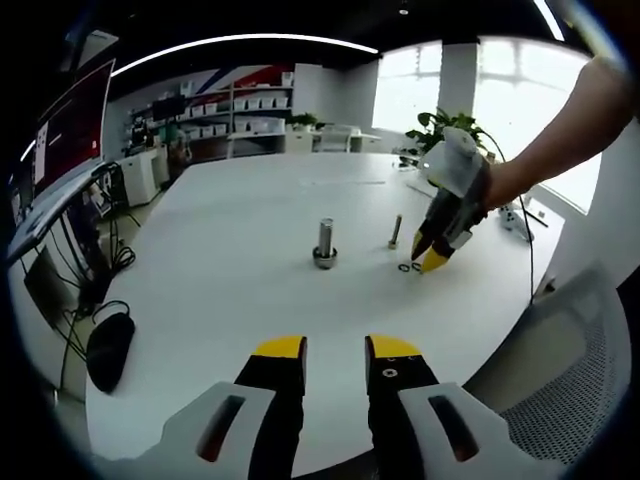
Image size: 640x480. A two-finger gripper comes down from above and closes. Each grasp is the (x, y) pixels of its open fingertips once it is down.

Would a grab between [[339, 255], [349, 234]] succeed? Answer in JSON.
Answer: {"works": false, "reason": "misses"}

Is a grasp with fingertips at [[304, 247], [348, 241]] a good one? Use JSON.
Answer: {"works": true}

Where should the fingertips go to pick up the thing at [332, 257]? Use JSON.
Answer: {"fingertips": [[314, 241], [335, 242]]}

